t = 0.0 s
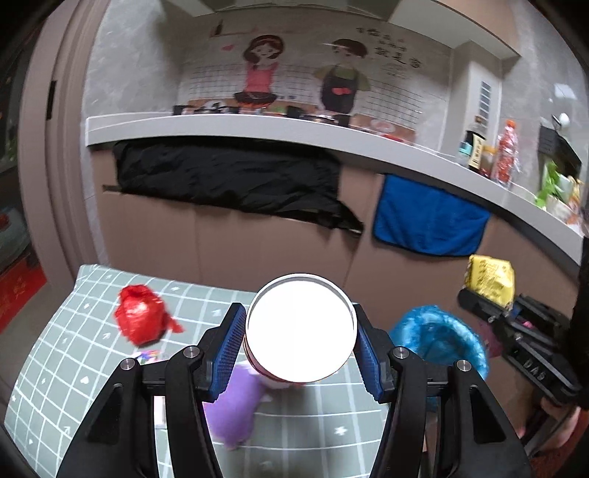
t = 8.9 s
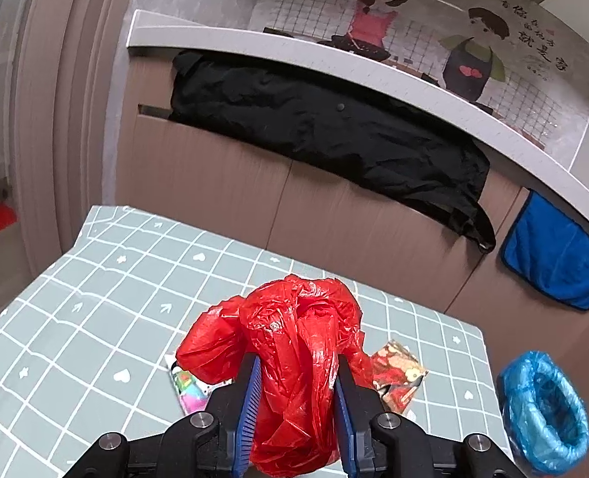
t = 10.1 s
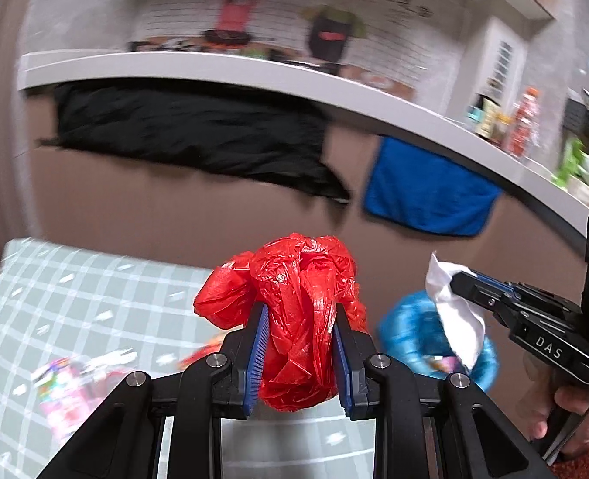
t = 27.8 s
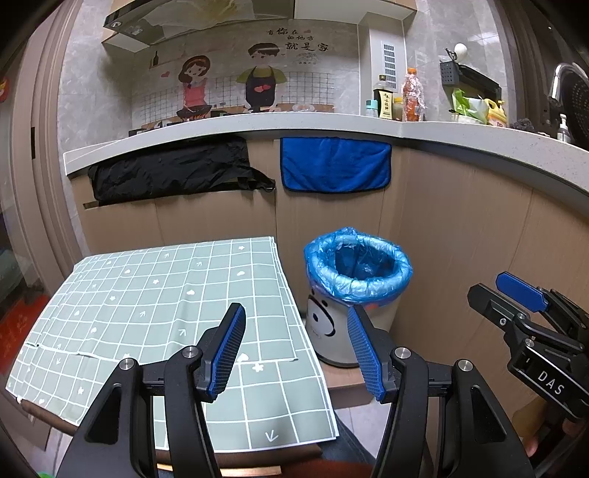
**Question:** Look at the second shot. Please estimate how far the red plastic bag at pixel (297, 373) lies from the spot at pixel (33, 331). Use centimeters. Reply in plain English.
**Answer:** ~28.8 cm

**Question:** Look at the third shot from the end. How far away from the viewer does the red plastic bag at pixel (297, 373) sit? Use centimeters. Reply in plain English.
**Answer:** Its depth is about 9.9 cm.

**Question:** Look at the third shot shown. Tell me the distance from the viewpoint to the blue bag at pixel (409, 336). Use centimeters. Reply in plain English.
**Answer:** About 37.9 cm.

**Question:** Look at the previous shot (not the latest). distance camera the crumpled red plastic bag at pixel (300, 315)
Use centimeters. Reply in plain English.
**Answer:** Approximately 10.4 cm.

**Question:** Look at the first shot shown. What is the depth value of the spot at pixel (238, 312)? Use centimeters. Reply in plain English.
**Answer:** Somewhere near 10.6 cm.

